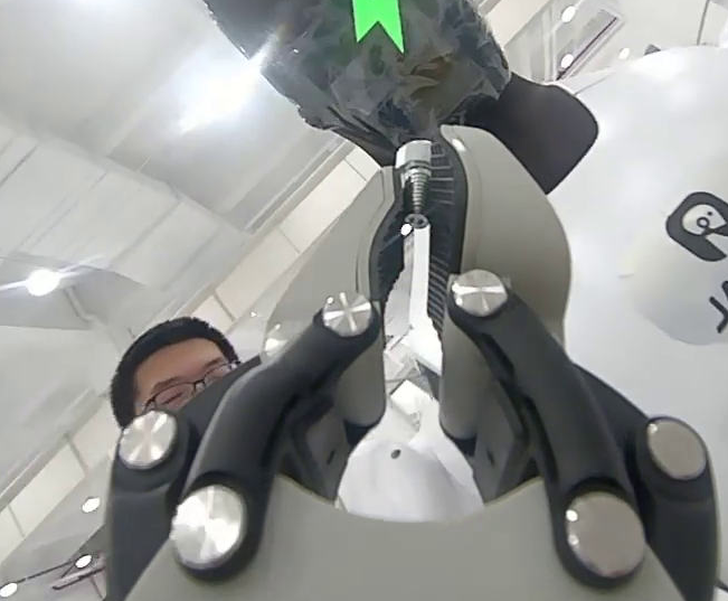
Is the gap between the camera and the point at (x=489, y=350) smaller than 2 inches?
Nope

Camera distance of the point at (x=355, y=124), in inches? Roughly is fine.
14 inches

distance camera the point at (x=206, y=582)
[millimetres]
65 millimetres

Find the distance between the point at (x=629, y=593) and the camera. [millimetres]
61 millimetres

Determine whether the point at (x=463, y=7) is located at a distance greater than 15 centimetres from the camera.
Yep

